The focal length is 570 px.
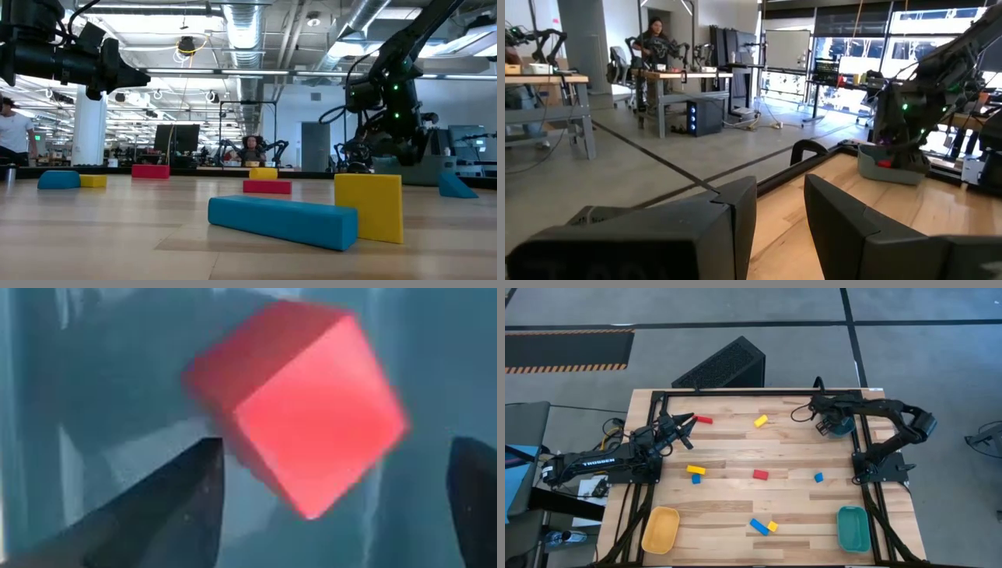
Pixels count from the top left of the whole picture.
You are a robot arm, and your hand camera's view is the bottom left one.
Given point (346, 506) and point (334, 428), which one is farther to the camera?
point (346, 506)

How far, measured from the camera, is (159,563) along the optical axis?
7.2cm

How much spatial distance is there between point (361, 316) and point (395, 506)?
0.053 meters

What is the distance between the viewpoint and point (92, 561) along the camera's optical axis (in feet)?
0.211

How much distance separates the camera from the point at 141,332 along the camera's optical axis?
0.394ft

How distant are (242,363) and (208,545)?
3.8cm

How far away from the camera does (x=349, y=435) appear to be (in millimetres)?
115

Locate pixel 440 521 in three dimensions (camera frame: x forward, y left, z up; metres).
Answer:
(0.143, -0.049, -0.023)

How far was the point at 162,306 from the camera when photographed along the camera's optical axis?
0.394 feet

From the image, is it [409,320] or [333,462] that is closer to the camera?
[333,462]

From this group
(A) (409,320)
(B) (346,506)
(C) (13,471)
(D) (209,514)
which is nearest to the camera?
(D) (209,514)

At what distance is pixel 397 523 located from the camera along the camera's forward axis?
0.511ft

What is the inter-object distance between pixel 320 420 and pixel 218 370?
0.93 inches

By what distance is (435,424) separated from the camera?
0.140m

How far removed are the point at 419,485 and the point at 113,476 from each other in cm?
7.6

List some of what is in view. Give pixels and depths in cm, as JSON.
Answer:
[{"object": "red cube", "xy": [299, 407], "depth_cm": 10.8}]

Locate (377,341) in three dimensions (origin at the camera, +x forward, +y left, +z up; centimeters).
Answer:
(14.1, -3.3, 2.2)

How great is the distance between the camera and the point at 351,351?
0.357 feet
